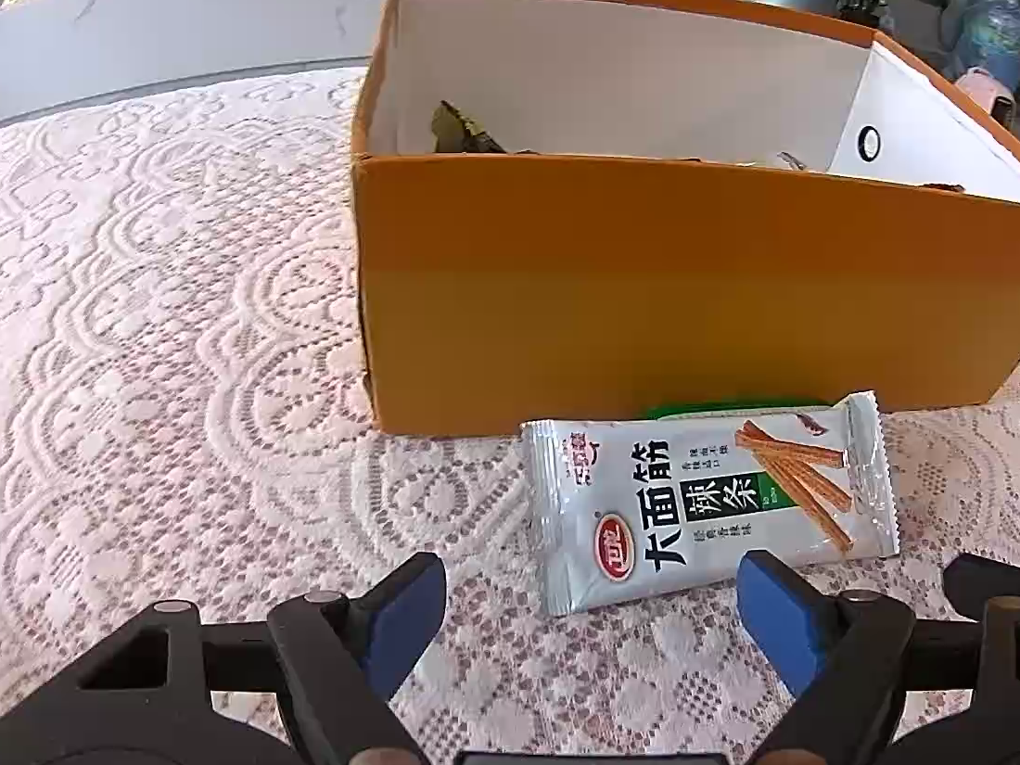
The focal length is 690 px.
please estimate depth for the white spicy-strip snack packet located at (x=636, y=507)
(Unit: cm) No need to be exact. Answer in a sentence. The depth of the white spicy-strip snack packet located at (x=636, y=507) is 23cm.
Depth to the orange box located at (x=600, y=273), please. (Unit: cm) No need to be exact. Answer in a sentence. The depth of the orange box located at (x=600, y=273) is 21cm.
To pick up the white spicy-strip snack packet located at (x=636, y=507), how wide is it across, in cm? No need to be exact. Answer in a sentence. The span of the white spicy-strip snack packet located at (x=636, y=507) from edge to edge is 6cm.
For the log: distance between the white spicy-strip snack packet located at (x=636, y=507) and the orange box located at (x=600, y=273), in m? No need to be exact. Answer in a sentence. As the crow flies, the white spicy-strip snack packet located at (x=636, y=507) to the orange box located at (x=600, y=273) is 0.08m.
